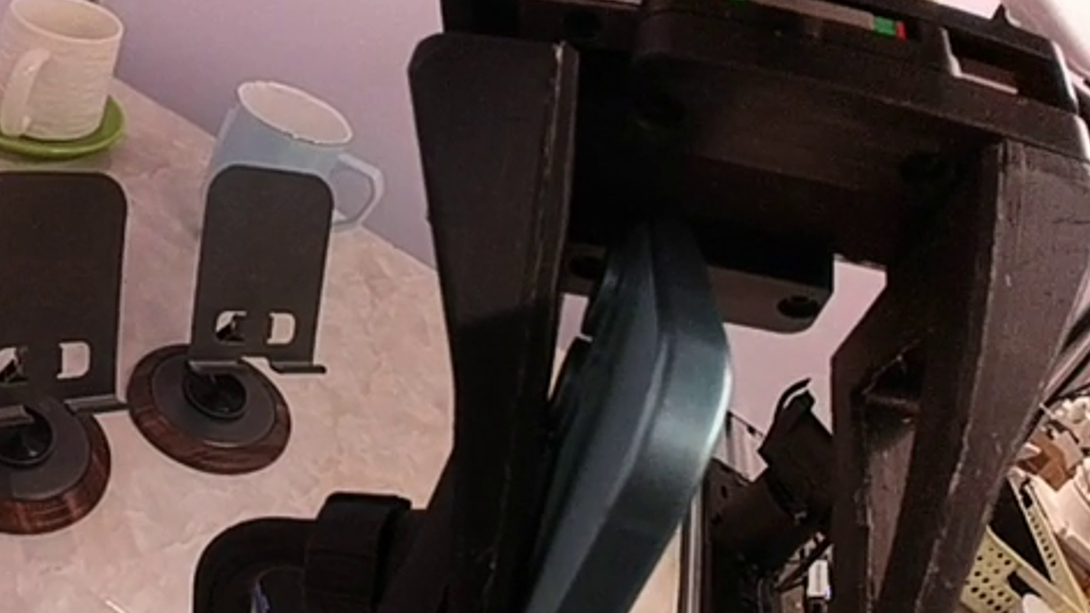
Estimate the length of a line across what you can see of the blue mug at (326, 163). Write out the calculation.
True size ≈ 11.3 cm
Edges: (226, 121), (383, 187)
Size in the image = √((383 − 226)² + (187 − 121)²) = 170 px
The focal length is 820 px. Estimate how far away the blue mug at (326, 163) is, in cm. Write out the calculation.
Distance = focal length × true size / size in the image = 820 × 11.3 / 170 = 54.5 cm
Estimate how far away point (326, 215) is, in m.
0.397
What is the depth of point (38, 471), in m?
0.338
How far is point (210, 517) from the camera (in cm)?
38.4
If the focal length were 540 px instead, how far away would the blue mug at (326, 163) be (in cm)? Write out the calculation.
Distance = focal length × true size / size in the image = 540 × 11.3 / 170 = 35.9 cm
